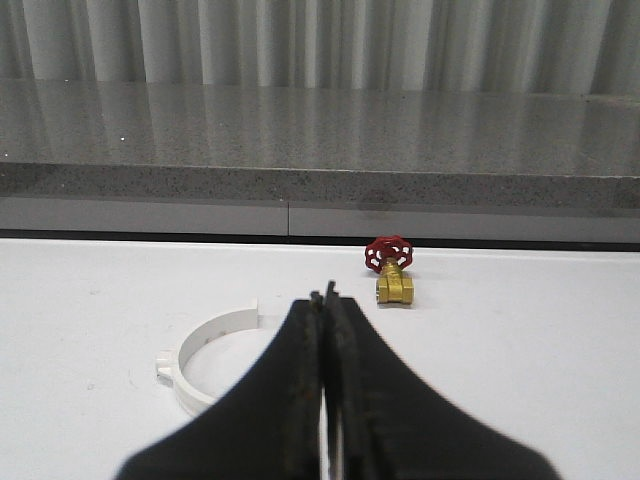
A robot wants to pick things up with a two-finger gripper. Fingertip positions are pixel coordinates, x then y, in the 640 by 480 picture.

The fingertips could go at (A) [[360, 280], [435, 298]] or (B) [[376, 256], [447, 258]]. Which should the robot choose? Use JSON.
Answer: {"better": "A", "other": "slips"}

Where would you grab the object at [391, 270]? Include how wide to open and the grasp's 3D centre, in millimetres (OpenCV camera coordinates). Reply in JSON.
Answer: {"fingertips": [[347, 261], [430, 268]], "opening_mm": 88, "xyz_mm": [72, 51, 522]}

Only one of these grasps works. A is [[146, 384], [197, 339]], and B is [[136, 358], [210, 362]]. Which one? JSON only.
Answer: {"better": "B", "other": "finger_hits_object"}

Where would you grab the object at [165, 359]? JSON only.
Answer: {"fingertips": [[149, 350], [205, 360]]}

